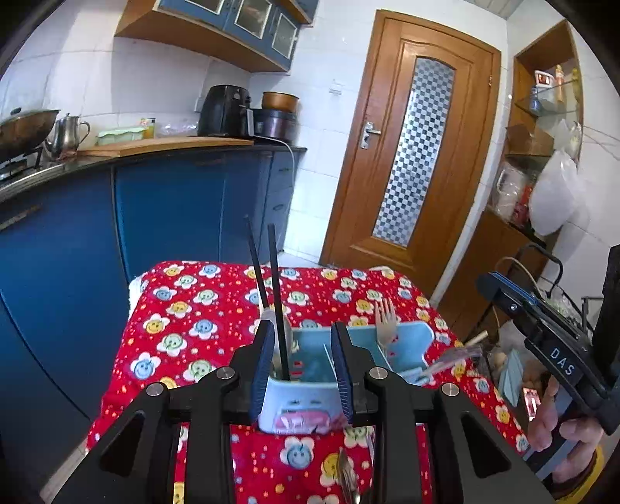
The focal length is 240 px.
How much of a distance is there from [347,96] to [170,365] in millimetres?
1577

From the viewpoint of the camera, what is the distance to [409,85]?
1033 mm

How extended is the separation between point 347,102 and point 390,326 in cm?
146.8

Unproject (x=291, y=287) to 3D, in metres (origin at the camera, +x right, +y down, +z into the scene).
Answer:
(-0.025, 0.041, 0.447)

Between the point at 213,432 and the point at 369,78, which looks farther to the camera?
the point at 369,78

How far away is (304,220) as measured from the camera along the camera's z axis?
1663 mm

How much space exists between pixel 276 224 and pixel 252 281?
44.11 inches

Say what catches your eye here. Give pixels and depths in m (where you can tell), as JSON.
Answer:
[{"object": "upright black chopsticks", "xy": [276, 294]}, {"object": "blue utensil holder", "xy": [310, 387], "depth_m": 0.164}]

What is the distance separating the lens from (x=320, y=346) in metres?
0.230

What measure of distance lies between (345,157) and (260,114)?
584mm

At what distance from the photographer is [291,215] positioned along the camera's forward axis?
1.678 metres

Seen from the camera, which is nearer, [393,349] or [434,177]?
[393,349]

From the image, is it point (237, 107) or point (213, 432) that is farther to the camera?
point (237, 107)

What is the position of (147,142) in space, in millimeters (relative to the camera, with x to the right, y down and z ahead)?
(-471, -370, 535)

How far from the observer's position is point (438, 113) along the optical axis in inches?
41.67

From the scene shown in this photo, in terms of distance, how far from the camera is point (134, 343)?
0.251 m

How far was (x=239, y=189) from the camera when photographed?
0.975m

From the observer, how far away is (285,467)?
0.579 ft
